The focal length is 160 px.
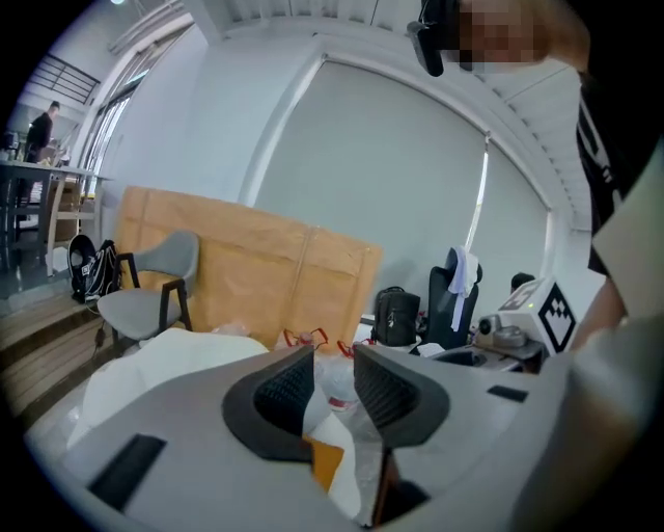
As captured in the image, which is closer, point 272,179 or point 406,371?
point 406,371

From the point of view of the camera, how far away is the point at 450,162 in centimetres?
101.5

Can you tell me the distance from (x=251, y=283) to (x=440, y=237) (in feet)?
4.556

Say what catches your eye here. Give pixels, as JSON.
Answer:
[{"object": "grey chair", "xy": [156, 291]}]

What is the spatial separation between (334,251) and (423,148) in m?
1.138

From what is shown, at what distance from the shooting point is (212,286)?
30.74 inches

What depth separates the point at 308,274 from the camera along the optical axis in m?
0.820

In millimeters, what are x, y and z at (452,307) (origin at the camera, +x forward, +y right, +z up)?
(820, 731, -257)

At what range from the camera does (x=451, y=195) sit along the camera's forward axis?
1066mm

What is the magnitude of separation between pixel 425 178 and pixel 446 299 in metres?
0.911

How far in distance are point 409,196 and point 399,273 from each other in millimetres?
580

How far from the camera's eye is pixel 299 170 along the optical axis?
935mm

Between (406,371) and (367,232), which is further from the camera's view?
(367,232)

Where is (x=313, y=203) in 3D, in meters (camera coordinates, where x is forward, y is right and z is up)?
(0.981, -0.139, 0.411)

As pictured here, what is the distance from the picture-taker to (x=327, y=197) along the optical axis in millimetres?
984

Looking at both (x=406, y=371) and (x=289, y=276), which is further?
(x=289, y=276)

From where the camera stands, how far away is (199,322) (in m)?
0.798

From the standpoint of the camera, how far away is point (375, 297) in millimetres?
1145
